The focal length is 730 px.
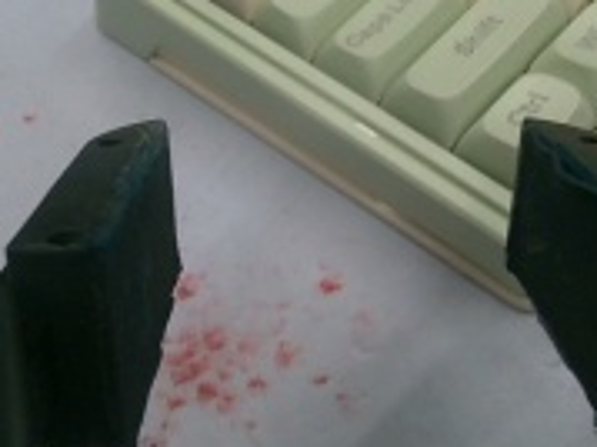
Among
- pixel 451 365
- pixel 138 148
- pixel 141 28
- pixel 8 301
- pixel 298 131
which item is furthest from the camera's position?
pixel 141 28

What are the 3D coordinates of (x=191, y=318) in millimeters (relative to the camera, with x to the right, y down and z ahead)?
(-23, 21, 159)

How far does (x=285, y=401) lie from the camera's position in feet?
0.475

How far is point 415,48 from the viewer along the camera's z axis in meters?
0.150

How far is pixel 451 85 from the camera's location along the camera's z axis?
0.140 m

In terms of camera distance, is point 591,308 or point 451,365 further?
point 451,365

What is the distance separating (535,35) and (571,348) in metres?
0.077

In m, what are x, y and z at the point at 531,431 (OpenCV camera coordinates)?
(0.043, 0.039, 0.133)

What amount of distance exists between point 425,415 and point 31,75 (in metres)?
0.147

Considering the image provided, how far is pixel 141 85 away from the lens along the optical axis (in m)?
0.199

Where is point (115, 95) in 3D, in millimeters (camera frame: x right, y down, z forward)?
(-50, -35, 199)

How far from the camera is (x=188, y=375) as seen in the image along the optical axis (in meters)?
0.152

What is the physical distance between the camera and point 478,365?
0.141 metres

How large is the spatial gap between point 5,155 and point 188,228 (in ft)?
0.200

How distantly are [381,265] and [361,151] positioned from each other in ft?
0.084

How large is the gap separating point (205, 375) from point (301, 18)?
3.08 inches

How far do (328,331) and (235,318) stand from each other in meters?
0.021

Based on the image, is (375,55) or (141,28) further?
(141,28)

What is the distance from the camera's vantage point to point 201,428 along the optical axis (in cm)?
14.5

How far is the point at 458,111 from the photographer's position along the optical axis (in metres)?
0.140

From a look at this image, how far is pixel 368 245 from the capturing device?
0.160m

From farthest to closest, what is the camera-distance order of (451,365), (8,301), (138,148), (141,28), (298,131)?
(141,28) > (298,131) > (451,365) > (138,148) > (8,301)
